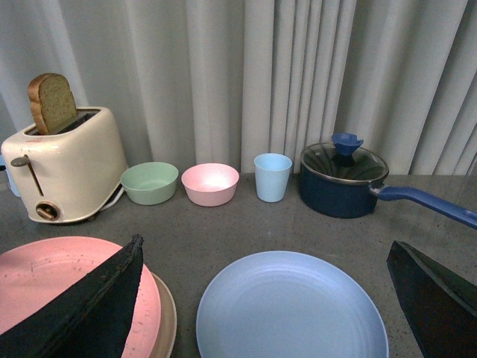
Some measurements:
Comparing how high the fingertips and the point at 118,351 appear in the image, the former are higher.
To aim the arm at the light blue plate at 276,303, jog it 4.2 centimetres to the right and 27.1 centimetres down.
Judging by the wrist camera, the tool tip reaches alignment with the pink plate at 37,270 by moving down.
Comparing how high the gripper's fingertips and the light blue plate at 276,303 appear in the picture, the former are higher.
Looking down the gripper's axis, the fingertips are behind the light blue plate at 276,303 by 18.8 centimetres.
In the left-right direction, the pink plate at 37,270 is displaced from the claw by 27.7 centimetres to the left.
